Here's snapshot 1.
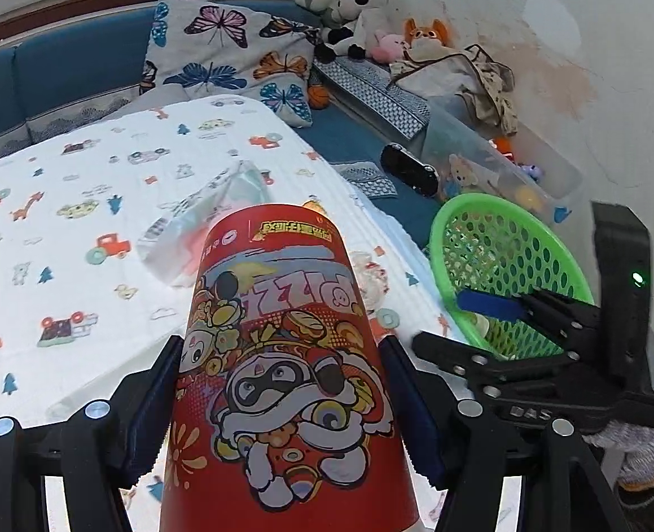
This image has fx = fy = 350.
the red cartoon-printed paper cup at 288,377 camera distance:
7.9 centimetres
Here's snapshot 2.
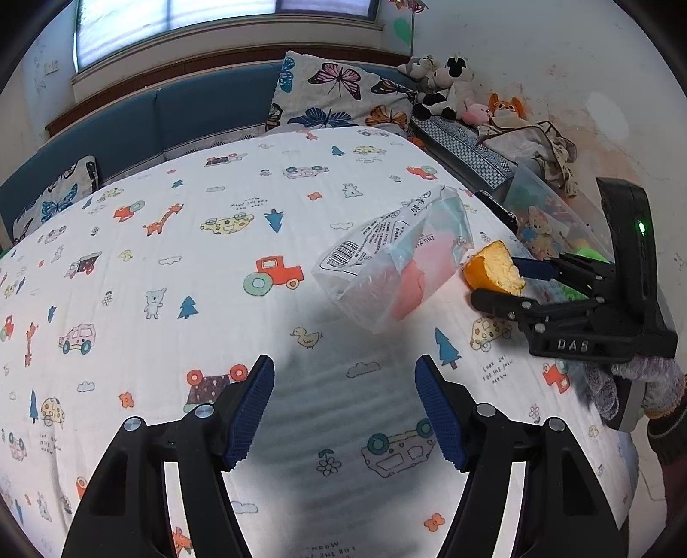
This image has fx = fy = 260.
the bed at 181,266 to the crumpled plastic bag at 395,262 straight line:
16.5 centimetres
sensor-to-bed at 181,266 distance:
18.5 centimetres
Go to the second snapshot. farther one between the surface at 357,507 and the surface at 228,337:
the surface at 228,337
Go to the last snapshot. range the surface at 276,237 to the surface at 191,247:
7.6 centimetres
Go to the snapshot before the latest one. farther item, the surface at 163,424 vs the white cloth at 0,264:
the white cloth at 0,264
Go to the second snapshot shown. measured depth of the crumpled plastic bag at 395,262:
15.1 centimetres
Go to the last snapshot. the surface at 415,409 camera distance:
14.5 centimetres
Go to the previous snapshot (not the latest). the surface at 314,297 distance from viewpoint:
9.8 centimetres
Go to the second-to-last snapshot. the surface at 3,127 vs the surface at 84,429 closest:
the surface at 84,429
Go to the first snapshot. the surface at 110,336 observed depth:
22.7 centimetres
